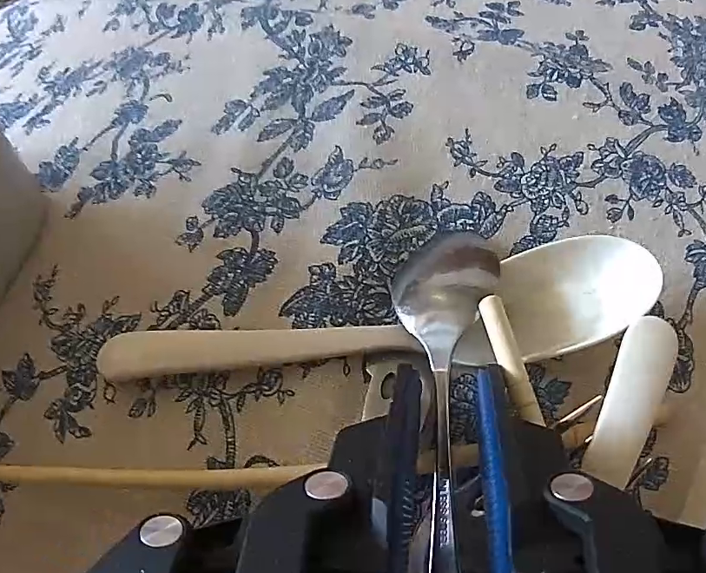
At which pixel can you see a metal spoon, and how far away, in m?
(447,271), 0.140 m

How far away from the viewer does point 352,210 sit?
0.548ft

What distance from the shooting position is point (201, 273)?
162 millimetres

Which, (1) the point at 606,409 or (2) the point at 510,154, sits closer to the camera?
(1) the point at 606,409

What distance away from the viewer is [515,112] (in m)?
0.184

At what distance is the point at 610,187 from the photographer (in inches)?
6.36

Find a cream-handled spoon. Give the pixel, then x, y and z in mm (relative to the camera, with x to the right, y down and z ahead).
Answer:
(243, 349), at (-30, 17, 142)

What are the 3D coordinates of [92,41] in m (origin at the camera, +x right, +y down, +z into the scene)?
(-0.152, -0.131, 0.252)

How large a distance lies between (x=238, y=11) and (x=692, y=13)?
0.788 ft

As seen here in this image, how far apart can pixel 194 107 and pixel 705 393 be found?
0.688ft

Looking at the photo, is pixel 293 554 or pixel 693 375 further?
pixel 693 375

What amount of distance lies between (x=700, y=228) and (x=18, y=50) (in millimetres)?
372

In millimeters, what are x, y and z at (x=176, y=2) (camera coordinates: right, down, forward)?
(-105, -153, 257)

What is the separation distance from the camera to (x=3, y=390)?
0.491ft

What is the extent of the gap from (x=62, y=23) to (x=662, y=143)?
0.338 m

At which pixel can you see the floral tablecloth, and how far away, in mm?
(538, 15), 218 mm

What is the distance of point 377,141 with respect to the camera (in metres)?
0.182

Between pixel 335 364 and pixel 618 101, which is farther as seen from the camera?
pixel 618 101

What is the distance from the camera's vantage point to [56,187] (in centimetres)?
19.3

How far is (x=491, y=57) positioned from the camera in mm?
201

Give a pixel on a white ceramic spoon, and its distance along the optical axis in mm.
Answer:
(582,288), 131 mm

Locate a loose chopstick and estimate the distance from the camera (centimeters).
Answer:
[148,477], 13.2 centimeters
